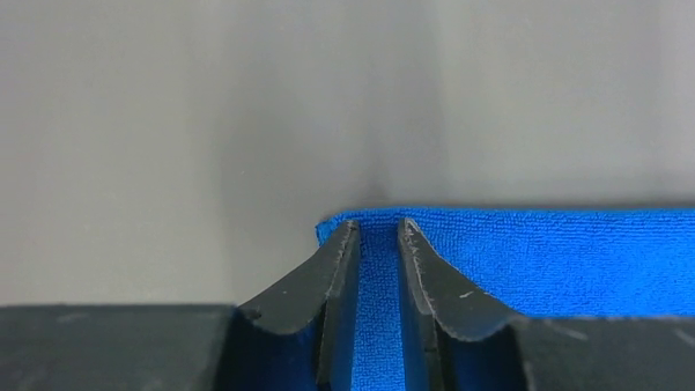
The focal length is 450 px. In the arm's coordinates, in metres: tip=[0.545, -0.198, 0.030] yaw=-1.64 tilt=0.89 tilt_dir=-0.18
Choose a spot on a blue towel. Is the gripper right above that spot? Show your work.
Blue towel: pixel (615, 263)
Where the gripper would land: (376, 230)
Offset right in the picture ≈ 0.084 m
Offset up in the picture ≈ -0.014 m
Picture right, in the arm's axes = (cos(yaw), sin(yaw)) = (cos(-1.64), sin(-1.64)) = (-0.069, -0.998)
Picture up, in the arm's axes = (-sin(yaw), cos(yaw)) = (0.998, -0.069)
Move = offset right × picture right + offset up × picture up = 0.084 × (-0.069, -0.998) + (-0.014) × (0.998, -0.069) = (-0.020, -0.083) m
Target = tip + move = (0.545, -0.198) + (-0.020, -0.083) = (0.525, -0.281) m
Distance to move = √((-0.020)² + (-0.083)²) = 0.085 m
Lined up (within 0.02 m)? 0.085 ≥ 0.02, so no
